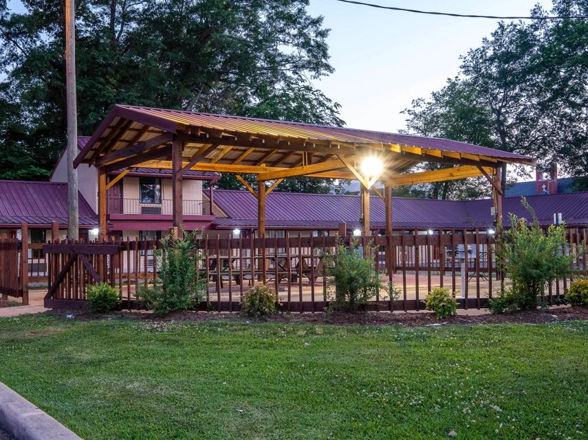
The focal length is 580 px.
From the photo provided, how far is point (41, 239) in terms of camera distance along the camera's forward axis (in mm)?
24852

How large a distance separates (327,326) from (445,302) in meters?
1.92

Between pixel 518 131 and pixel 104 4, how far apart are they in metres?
30.6

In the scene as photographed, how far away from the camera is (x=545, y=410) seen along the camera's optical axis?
4.20 metres

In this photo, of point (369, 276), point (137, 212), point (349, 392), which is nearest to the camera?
point (349, 392)

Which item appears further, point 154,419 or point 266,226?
point 266,226

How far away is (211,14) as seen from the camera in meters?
35.8

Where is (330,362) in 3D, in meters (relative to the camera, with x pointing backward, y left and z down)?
(-5.86, -0.37, 1.44)

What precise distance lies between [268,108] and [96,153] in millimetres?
22197

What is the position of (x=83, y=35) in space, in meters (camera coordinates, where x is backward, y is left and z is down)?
(-35.26, 12.69, -11.15)

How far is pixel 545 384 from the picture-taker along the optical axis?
484 centimetres

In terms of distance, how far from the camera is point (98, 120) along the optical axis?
32858mm

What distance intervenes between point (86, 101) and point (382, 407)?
3256cm

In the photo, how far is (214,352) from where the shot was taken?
6572 millimetres

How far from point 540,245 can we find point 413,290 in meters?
5.01

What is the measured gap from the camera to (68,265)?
36.9ft

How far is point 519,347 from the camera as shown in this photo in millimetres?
6301

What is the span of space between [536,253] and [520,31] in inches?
1588

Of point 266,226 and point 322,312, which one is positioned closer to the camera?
point 322,312

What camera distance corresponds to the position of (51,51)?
105 feet

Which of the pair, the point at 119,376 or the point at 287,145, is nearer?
the point at 119,376

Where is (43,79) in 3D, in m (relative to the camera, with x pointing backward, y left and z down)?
(-32.80, 14.05, -7.91)

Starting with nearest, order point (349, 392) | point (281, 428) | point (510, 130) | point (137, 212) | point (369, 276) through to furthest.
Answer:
1. point (281, 428)
2. point (349, 392)
3. point (369, 276)
4. point (137, 212)
5. point (510, 130)
